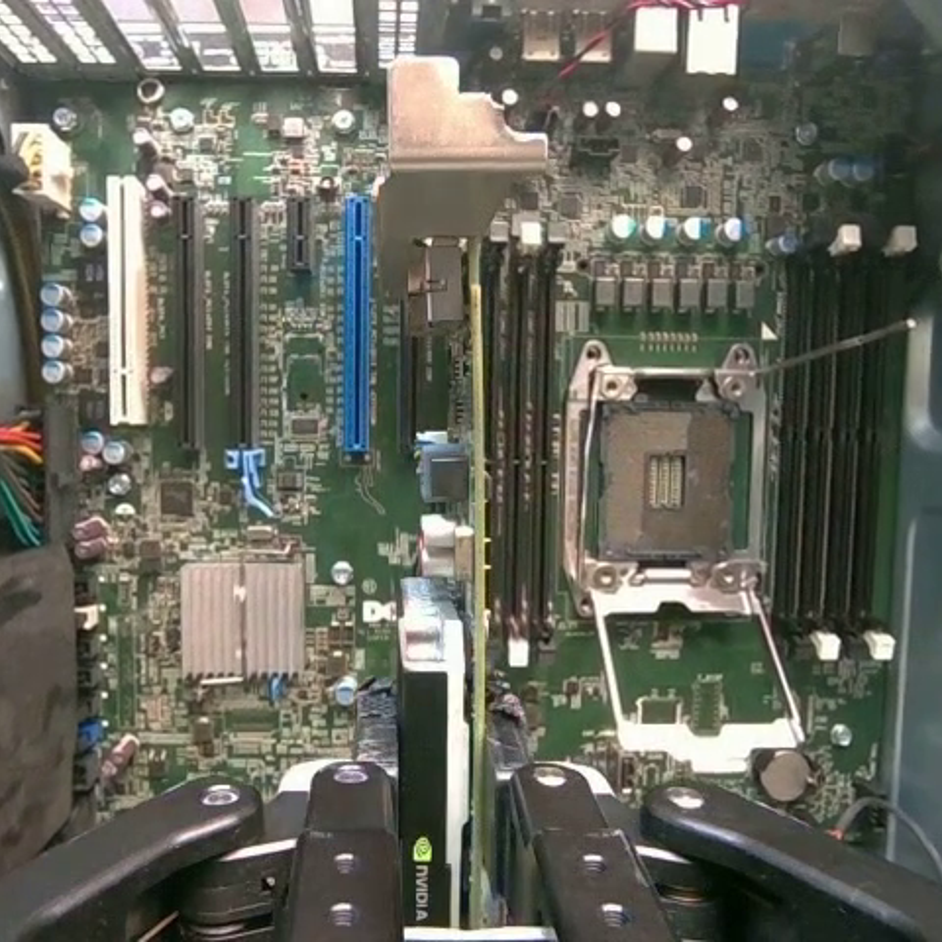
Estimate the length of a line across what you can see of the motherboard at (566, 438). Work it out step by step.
True size ≈ 30.4 cm
Edge pixels: (81, 461), (897, 424)
Apparent size = √((897 − 81)² + (461 − 424)²) = 817 px
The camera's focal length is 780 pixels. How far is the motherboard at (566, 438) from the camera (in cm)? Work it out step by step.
Depth = focal length × true size / apparent size = 780 × 30.4 / 817 = 29.0 cm
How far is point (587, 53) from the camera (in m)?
0.264
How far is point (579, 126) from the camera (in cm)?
27.8
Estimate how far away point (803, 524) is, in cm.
29.1
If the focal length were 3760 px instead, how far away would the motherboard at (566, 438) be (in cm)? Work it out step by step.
Depth = focal length × true size / apparent size = 3760 × 30.4 / 817 = 139.9 cm
